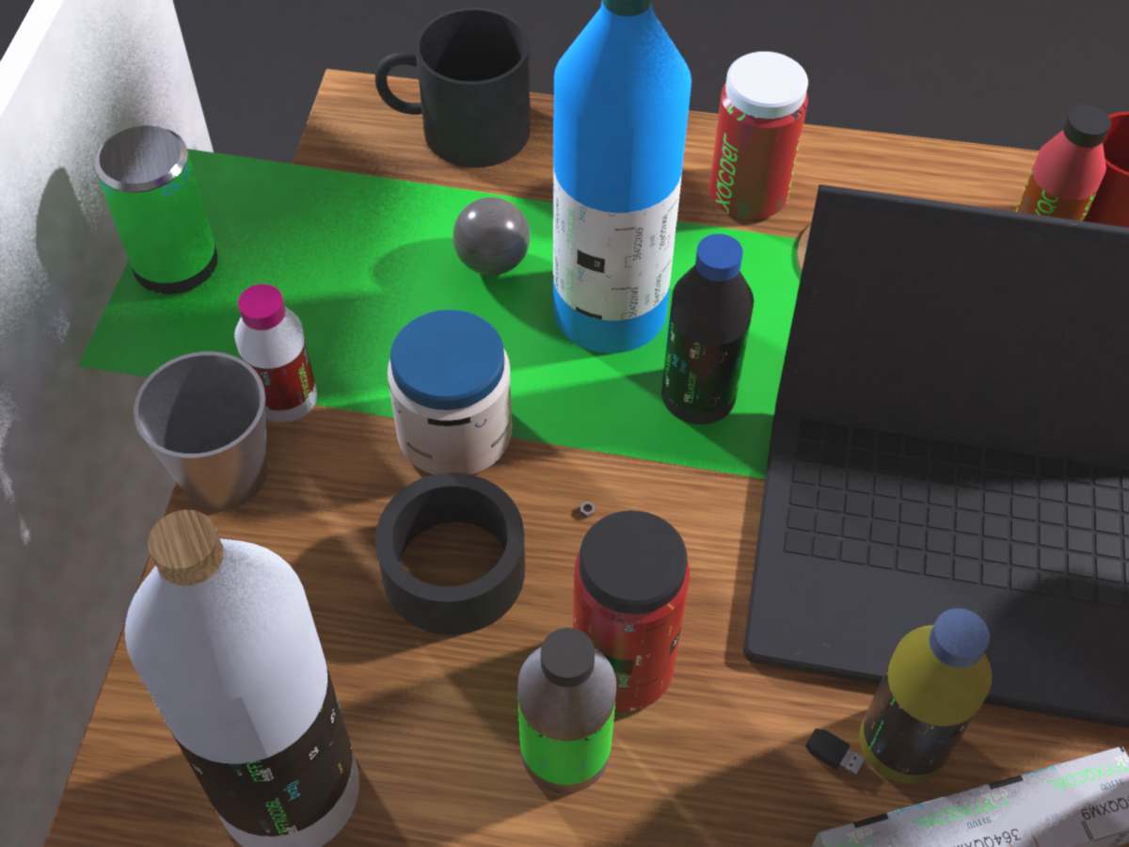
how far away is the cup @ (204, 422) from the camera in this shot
Along the camera's viewing axis, the cup @ (204, 422) is 1.013 m out.

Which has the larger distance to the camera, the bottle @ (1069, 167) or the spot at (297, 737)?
Of the pair the bottle @ (1069, 167) and the spot at (297, 737), the one farther out is the bottle @ (1069, 167).

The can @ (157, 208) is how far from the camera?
The picture puts the can @ (157, 208) at a depth of 1.029 m.

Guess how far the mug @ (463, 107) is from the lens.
The estimated depth of the mug @ (463, 107) from the camera is 1.136 m.

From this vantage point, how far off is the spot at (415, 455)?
From where the picture was taken, the spot at (415, 455) is about 1.003 m away.

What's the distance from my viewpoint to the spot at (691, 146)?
In camera coordinates, the spot at (691, 146) has a depth of 1.207 m.

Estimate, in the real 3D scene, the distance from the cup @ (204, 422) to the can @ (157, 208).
As the crow flies, the cup @ (204, 422) to the can @ (157, 208) is 0.159 m.

